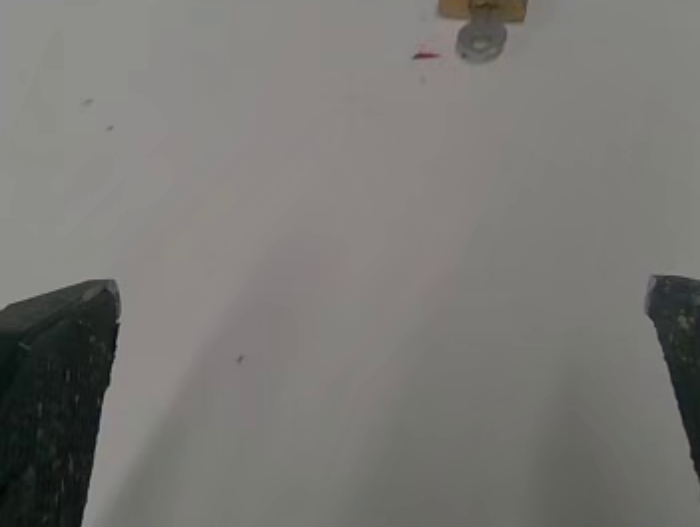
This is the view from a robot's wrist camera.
What is the distance between the camera and pixel (76, 472), in meters? -> 0.086
From where this photo was taken, how far away is pixel (411, 474), in meters? -> 0.145
Give me the depth of pixel (34, 410). Answer in meters. -> 0.074
Which is farther out, pixel (421, 506) or pixel (58, 374)? -> pixel (421, 506)
how far is pixel (377, 378) from pixel (411, 474) in real life
Answer in meters. -> 0.021
Judging from the image, how far is pixel (34, 410) from pixel (76, 472), in meters? -> 0.015
